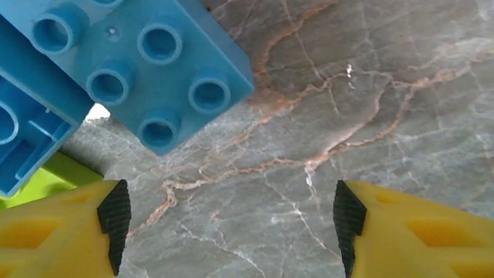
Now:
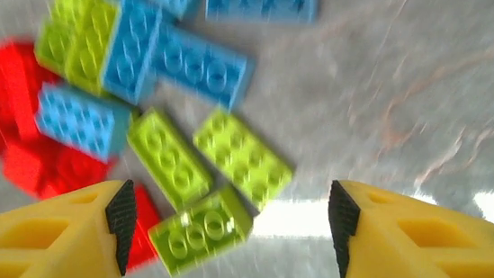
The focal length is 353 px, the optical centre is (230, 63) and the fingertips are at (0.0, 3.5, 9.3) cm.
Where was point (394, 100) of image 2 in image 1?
[275, 36]
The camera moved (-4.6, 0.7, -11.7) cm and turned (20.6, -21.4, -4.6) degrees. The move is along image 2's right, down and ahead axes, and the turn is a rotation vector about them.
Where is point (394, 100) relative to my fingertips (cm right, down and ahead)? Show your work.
Match in image 1: (275, 36)
Lens distortion: small
With the camera's turn undone = (275, 36) rotated by (-20.6, 21.4, 4.6) degrees = (427, 183)
Shift in y = 183 − 100 = 83 px
Pixels from centre = 183 − 63 = 120 px
Depth = (focal length × move down − pixels from centre × move ahead) ÷ shift = (353 × 0.7 − 120 × (-11.7)) ÷ 83 = (247.1 − (-1404)) ÷ 83 = 1651.1 ÷ 83 = 19.9 cm
Right of the camera = (x − centre x) × depth ÷ focal length = (394 − 230) × 19.9 ÷ 353 = 9.2 cm
Down from the camera = (y − centre y) × depth ÷ focal length = (100 − 63) × 19.9 ÷ 353 = 2.1 cm
From the fingertips = (right, down, depth) − fingertips = (9.2, 2.1, 19.9) − (0.0, 3.5, 9.3) = (9.2, -1.4, 10.6) cm
Between the fingers? no
